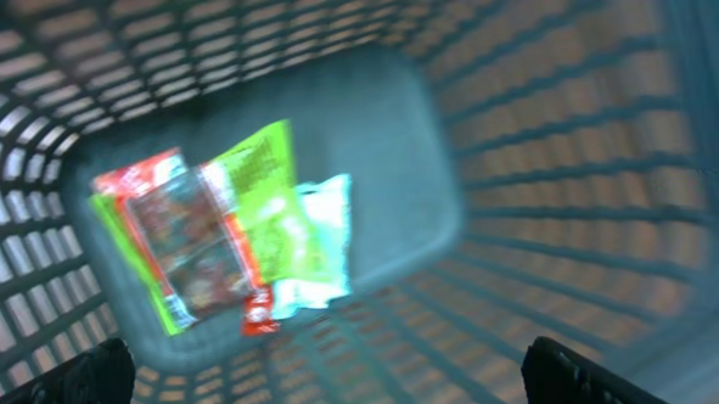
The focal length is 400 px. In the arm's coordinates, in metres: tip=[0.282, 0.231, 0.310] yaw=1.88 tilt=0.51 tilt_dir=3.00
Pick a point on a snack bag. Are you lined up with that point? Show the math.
Snack bag: at (250, 174)
Going straight down, the gripper lands at: (258, 256)
Gap right in the picture ~ -0.010 m
Gap up in the picture ~ 0.071 m
Picture right, in the arm's axes = (cos(yaw), sin(yaw)) = (cos(1.88), sin(1.88)) = (-0.304, 0.953)
Picture up, in the arm's axes = (-sin(yaw), cos(yaw)) = (-0.953, -0.304)
Move = gap right * picture right + gap up * picture up = -0.010 * (-0.304, 0.953) + 0.071 * (-0.953, -0.304) = (-0.065, -0.031) m
Goal = tip + move = (0.282, 0.231) + (-0.065, -0.031) = (0.217, 0.200) m
Length of the move = sqrt((-0.065)**2 + (-0.031)**2) = 0.072 m
Lined up (within 0.02 m)? 0.072 >= 0.02, so no
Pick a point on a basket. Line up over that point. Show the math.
Basket: at (509, 114)
Going straight down, the gripper lands at: (258, 256)
Gap right in the picture ~ 0.196 m
Gap up in the picture ~ 0.122 m
Picture right, in the arm's axes = (cos(yaw), sin(yaw)) = (cos(1.88), sin(1.88)) = (-0.304, 0.953)
Picture up, in the arm's axes = (-sin(yaw), cos(yaw)) = (-0.953, -0.304)
Move = gap right * picture right + gap up * picture up = 0.196 * (-0.304, 0.953) + 0.122 * (-0.953, -0.304) = (-0.176, 0.150) m
Goal = tip + move = (0.282, 0.231) + (-0.176, 0.150) = (0.106, 0.381) m
Length of the move = sqrt((-0.176)**2 + 0.150**2) = 0.231 m
Lined up already (within 0.02 m)? 0.231 >= 0.02, so no
